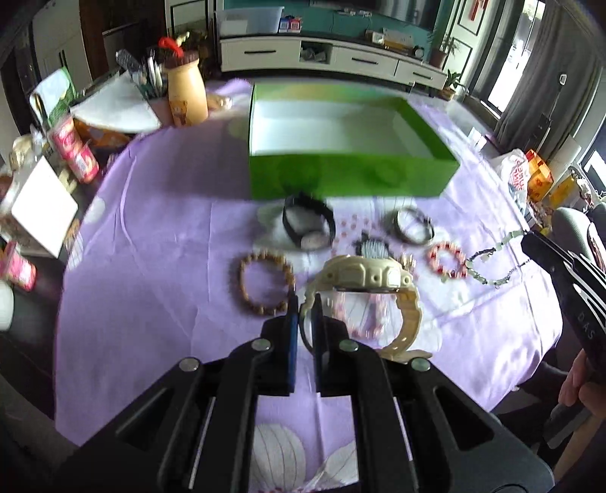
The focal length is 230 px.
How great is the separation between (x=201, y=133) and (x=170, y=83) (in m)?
0.118

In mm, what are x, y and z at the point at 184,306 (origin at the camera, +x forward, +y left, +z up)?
(200, 116, -64)

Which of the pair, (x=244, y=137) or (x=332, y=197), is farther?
(x=244, y=137)

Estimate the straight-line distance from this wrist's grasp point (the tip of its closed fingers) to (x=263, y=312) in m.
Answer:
0.088

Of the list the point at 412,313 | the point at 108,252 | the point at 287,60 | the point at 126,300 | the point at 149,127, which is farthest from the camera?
the point at 287,60

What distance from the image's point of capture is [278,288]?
22.2 centimetres

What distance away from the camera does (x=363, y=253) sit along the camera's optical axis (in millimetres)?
252

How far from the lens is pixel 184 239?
0.238 m

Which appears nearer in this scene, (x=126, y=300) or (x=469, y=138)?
(x=126, y=300)

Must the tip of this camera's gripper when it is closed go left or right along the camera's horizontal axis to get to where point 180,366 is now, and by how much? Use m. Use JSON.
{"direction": "left", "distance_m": 0.043}

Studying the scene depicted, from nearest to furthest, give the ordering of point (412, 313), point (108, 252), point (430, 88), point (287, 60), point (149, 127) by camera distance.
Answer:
point (412, 313)
point (108, 252)
point (149, 127)
point (287, 60)
point (430, 88)

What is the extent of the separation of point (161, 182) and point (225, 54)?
1.669 m

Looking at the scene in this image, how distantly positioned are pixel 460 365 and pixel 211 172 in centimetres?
39.8

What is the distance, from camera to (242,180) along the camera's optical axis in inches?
11.51

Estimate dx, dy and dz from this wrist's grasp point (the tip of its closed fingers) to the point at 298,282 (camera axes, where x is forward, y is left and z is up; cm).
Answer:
(9.8, 0.5, -0.7)

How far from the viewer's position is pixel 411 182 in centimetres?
27.8

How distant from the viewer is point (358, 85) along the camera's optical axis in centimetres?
160.9

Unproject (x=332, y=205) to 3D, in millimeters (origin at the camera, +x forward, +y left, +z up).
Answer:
(284, -36, 43)

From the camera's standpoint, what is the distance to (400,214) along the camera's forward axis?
29.0cm

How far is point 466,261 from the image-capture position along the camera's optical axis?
0.852ft

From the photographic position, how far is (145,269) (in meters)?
0.213

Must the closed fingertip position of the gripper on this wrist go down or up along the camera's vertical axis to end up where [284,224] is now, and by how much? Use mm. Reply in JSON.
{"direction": "up", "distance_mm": 52}

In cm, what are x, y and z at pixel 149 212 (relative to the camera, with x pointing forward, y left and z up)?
(25.2, 19.8, 3.6)

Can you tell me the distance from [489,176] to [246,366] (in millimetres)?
576

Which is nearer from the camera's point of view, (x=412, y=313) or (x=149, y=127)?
(x=412, y=313)

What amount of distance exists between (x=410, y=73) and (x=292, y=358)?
2329mm

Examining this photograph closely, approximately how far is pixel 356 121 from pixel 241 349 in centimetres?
43.9
